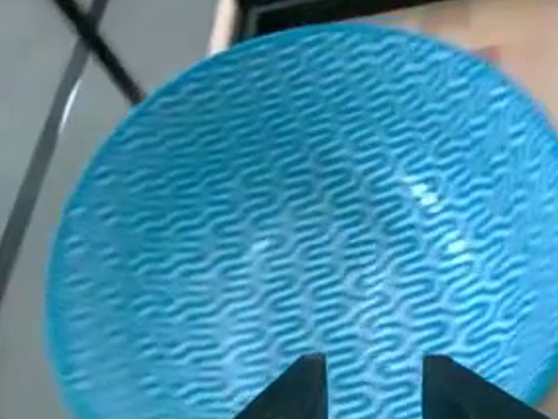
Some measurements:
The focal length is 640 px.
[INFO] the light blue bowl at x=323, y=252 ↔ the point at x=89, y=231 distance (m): 0.06
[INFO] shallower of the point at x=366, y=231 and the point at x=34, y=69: point at x=366, y=231
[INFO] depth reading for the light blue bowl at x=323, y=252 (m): 0.17
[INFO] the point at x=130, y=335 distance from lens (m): 0.16
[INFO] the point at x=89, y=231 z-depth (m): 0.16
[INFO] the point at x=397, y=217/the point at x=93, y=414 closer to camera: point at x=93, y=414
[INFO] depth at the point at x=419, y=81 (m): 0.16
